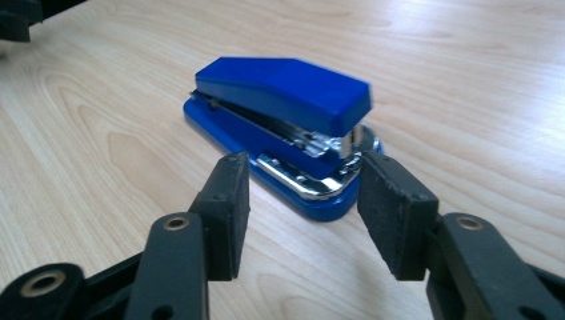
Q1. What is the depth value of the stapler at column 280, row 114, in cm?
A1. 13 cm

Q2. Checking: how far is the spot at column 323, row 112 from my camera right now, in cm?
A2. 11 cm

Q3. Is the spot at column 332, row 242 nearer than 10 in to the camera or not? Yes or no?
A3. Yes

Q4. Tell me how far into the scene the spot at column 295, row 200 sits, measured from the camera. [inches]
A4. 6 in

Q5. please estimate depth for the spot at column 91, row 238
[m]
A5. 0.16 m

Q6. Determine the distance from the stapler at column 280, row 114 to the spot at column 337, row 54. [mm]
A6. 127 mm

